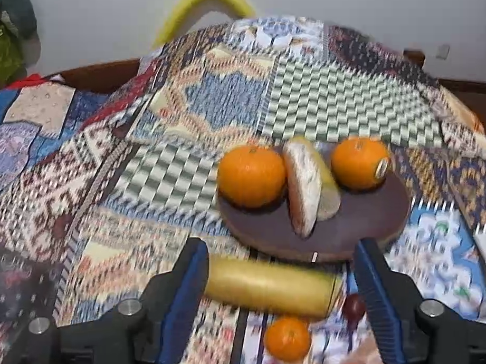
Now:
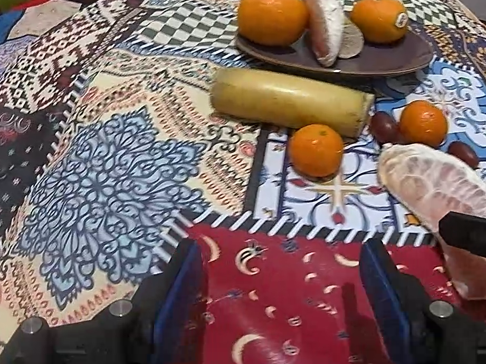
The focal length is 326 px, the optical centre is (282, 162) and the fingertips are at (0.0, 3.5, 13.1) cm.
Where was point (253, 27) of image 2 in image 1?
[233, 193]
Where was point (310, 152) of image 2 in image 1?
[282, 346]
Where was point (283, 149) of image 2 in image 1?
[259, 333]
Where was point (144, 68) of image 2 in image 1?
[132, 239]
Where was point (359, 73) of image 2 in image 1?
[333, 255]
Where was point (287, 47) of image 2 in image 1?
[268, 206]
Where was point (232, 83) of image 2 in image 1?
[212, 278]
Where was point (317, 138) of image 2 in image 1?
[287, 337]
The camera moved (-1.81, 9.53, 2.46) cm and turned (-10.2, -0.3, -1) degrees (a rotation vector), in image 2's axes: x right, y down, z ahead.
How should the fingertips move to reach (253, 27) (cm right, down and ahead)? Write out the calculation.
In image 1: (233, 193)
Lens distortion: too large to triangulate
Depth by eye ≈ 27.2 cm
Right of the camera ≈ -2.6 cm
Down from the camera ≈ -12.1 cm
Offset = (right, down, depth) - fingertips = (-2.6, -12.1, 27.2) - (0.0, 3.5, 13.1) = (-2.6, -15.6, 14.1) cm
Would closing now pinch that exact spot? no
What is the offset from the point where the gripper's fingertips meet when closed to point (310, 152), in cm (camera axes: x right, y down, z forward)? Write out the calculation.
In image 1: (282, 346)
Lens distortion: too large to triangulate
Depth by eye ≈ 18.9 cm
Right of the camera = (x - centre x) · depth / focal length = (310 - 282) · 18.9 / 326 = 1.6 cm
Down from the camera = (y - centre y) · depth / focal length = (152 - 162) · 18.9 / 326 = -0.6 cm
Offset = (right, down, depth) - fingertips = (1.6, -0.6, 18.9) - (0.0, 3.5, 13.1) = (1.6, -4.1, 5.8) cm
Would closing now pinch that exact spot? no
